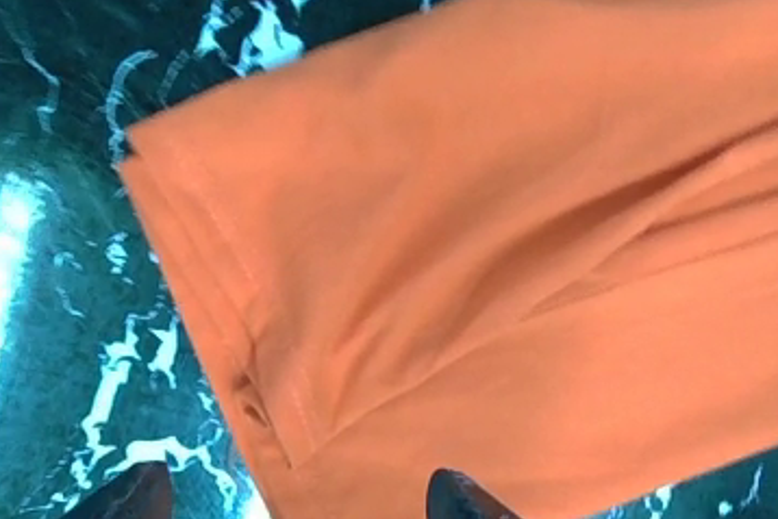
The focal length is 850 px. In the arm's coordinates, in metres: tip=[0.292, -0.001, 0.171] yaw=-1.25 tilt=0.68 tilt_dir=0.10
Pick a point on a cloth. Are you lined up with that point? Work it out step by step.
Cloth: pixel (579, 235)
Where the gripper would land if lowered vertically: (227, 341)
Error right in the picture ≈ 0.126 m
Error up in the picture ≈ 0.038 m
Picture right, in the arm's axes = (cos(yaw), sin(yaw)) = (cos(-1.25), sin(-1.25)) = (0.315, -0.949)
Picture up, in the arm's axes = (-sin(yaw), cos(yaw)) = (0.949, 0.315)
Move = error right × picture right + error up × picture up = 0.126 × (0.315, -0.949) + 0.038 × (0.949, 0.315) = (0.076, -0.108) m
Target = tip + move = (0.292, -0.001) + (0.076, -0.108) = (0.368, -0.109) m
Distance to move = √(0.076² + (-0.108)²) = 0.132 m
Lined up (within 0.02 m)? 0.132 ≥ 0.02, so no
